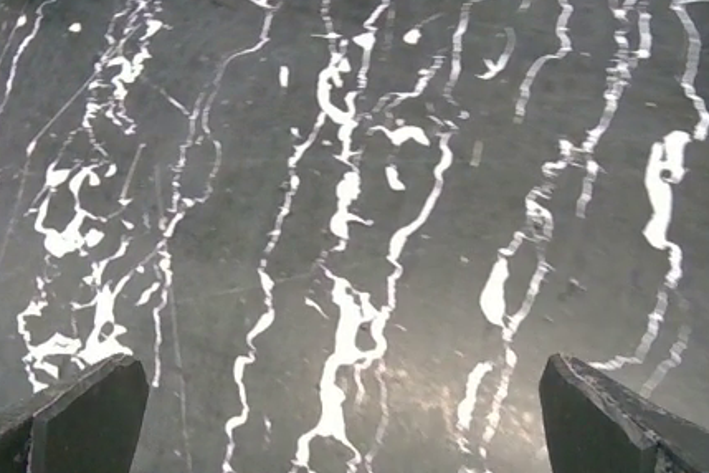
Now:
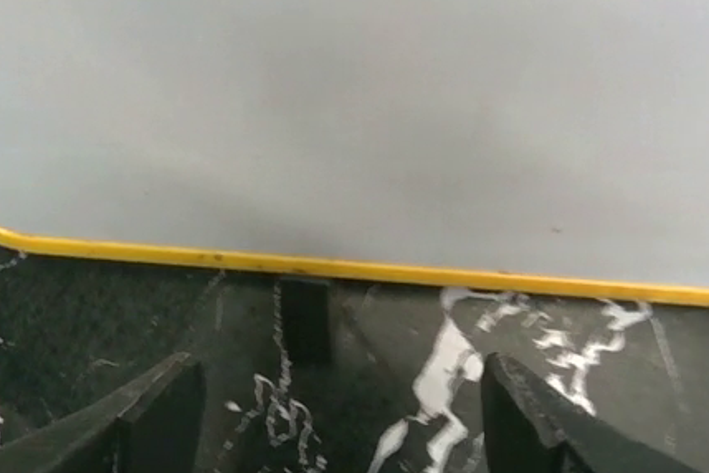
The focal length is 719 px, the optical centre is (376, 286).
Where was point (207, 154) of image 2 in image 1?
out of view
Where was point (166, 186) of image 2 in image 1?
out of view
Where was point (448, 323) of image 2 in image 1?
out of view
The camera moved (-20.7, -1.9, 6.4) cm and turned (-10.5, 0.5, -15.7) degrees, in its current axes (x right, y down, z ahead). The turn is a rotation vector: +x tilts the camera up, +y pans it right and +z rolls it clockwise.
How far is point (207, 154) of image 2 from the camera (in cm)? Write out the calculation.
Same point in image 1: out of view, so can't triangulate
Depth ≈ 16.5 cm
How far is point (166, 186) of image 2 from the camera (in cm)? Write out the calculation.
Same point in image 1: out of view, so can't triangulate
Depth ≈ 17.3 cm
